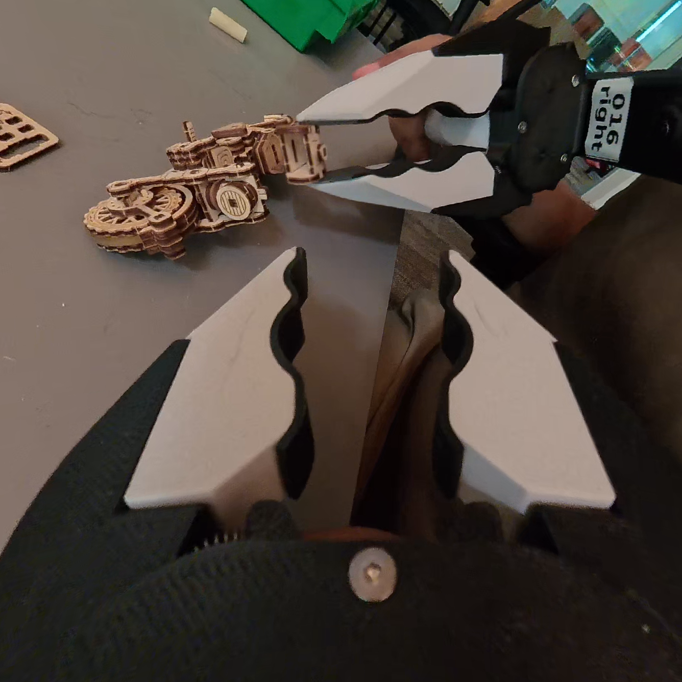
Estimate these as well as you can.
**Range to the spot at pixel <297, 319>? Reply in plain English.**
About 10.7 centimeters from the camera.

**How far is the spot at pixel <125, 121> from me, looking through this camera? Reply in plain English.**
Close to 19.8 centimeters.

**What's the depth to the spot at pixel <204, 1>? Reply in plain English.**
Maybe 28.7 centimeters.

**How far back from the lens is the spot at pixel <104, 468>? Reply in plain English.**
The camera is 7.3 centimeters from the spot at pixel <104, 468>.

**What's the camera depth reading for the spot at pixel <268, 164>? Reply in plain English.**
Somewhere near 18.8 centimeters.

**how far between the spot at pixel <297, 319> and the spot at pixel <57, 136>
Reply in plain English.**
Straight line: 14.9 centimeters.

